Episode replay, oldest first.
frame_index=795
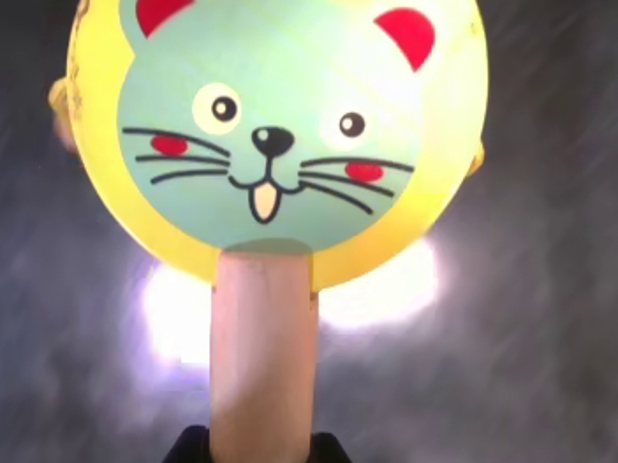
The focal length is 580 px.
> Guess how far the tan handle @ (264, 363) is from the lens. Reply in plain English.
Around 72mm.
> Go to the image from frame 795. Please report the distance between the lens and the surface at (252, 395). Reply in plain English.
Roughly 72mm from the viewpoint.
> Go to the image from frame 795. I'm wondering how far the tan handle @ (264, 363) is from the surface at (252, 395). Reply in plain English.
Around 5mm.
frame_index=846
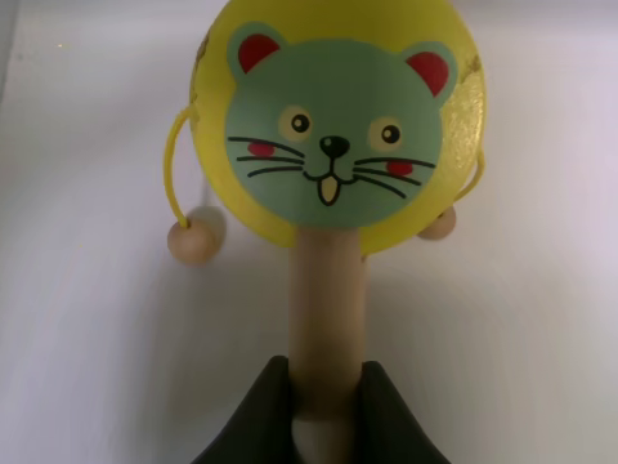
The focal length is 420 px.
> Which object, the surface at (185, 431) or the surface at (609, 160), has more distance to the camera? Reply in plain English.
The surface at (609, 160) is further.
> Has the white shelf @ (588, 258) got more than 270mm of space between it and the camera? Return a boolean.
false
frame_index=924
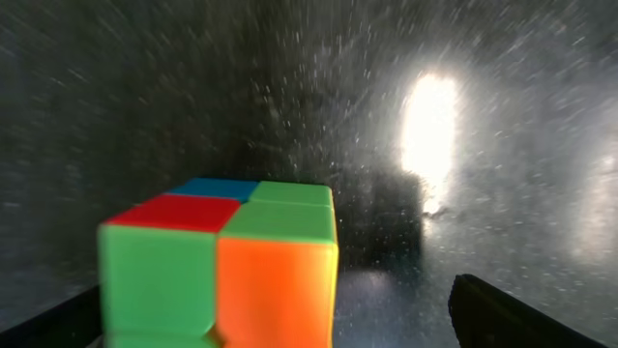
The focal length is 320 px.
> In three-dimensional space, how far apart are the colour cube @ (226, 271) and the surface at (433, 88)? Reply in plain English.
They're about 88mm apart.
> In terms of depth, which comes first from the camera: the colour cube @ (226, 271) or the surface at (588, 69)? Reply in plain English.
The colour cube @ (226, 271) is the nearer one.
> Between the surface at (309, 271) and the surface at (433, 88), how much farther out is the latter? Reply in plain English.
The gap is 42mm.
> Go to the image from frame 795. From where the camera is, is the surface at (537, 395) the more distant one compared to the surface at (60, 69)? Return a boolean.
true
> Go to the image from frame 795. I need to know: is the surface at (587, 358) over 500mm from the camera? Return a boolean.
false
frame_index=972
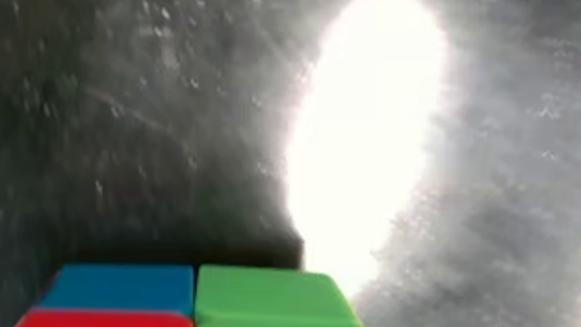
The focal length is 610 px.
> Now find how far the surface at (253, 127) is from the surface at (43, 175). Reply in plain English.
Around 41mm.
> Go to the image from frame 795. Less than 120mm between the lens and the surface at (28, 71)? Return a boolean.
false
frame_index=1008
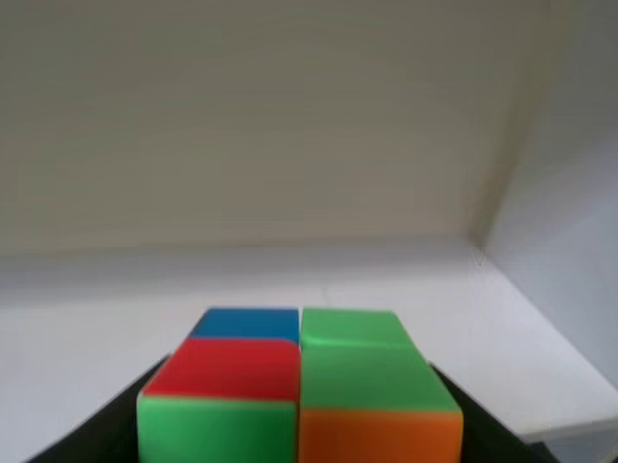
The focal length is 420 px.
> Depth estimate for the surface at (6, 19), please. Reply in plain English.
That's 249mm.
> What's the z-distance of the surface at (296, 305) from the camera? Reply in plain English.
The surface at (296, 305) sits about 332mm away.
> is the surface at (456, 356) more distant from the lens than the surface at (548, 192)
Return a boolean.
false
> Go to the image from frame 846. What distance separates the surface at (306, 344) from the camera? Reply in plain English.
Depth: 86mm.
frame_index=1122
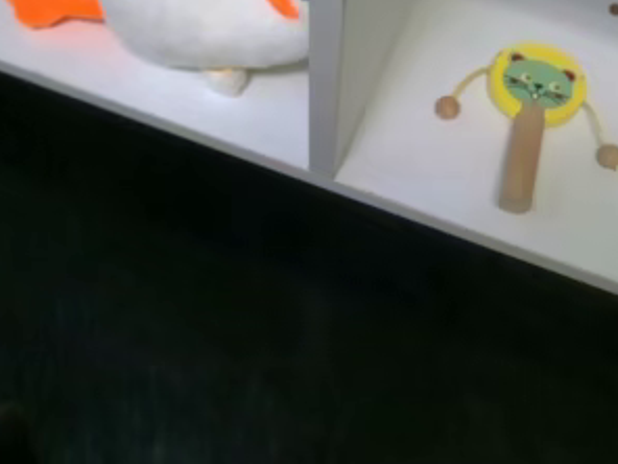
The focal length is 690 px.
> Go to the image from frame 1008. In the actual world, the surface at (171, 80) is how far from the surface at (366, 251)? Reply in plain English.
My estimate is 225mm.
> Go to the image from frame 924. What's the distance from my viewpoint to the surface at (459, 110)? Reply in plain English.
It's roughly 109mm from the lens.
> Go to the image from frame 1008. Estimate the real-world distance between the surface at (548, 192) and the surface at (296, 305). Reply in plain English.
Roughly 224mm.
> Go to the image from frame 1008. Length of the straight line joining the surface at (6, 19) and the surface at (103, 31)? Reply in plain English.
54mm or so.
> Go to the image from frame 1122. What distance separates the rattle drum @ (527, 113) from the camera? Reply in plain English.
I'd say 342mm.
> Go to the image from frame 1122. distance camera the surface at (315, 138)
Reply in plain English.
Depth: 308mm.
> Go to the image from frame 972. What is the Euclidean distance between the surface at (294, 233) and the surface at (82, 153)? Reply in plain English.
roughly 44mm
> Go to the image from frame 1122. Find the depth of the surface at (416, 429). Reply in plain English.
370mm or so.
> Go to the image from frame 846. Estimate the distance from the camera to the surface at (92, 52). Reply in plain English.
It's 128mm away.
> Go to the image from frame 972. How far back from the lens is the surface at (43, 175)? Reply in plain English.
I'd estimate 111mm.
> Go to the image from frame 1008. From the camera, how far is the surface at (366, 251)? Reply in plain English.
About 404mm.
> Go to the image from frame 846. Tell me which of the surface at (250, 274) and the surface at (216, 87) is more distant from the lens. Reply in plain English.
The surface at (250, 274) sits farther back.
